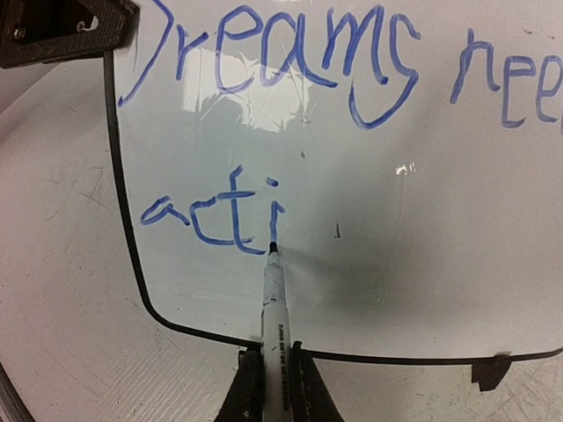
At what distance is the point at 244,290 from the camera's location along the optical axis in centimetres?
14.8

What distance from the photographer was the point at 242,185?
12.4cm

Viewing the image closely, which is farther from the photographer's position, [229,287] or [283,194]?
[229,287]

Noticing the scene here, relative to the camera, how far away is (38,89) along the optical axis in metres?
0.395

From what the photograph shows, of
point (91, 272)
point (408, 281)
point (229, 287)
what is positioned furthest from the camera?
point (91, 272)

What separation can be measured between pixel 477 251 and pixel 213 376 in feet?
0.563

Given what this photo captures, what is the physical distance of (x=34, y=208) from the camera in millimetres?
257

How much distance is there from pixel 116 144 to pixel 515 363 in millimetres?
299

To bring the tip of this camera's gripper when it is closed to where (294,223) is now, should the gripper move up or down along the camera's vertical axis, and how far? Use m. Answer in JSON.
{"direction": "up", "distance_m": 0.046}

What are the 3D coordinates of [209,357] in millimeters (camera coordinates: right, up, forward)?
(-43, -97, 184)

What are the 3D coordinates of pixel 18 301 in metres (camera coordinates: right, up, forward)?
(-0.237, -0.084, 0.204)

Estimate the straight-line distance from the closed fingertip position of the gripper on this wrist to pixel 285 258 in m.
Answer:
0.051

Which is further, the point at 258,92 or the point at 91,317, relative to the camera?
the point at 91,317

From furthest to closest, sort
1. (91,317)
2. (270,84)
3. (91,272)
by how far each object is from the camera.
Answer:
(91,272) > (91,317) > (270,84)

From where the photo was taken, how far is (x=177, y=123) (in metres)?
0.118

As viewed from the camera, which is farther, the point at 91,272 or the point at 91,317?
the point at 91,272

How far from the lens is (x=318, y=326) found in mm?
150

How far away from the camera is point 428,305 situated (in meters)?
0.132

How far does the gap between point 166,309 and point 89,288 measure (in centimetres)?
9.8

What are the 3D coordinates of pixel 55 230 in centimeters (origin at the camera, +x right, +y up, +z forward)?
(-21.2, -1.8, 24.2)

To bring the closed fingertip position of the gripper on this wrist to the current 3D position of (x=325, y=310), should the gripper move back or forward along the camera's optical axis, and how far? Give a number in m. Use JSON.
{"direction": "forward", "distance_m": 0.050}

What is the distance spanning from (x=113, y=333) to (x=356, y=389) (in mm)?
177

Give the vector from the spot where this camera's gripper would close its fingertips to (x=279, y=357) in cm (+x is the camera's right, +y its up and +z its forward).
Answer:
(-0.1, 0.7, -0.9)

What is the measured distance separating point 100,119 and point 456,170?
37.2cm

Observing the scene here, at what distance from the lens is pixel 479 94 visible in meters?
0.090

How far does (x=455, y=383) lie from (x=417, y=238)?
134 millimetres

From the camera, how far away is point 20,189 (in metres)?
0.273
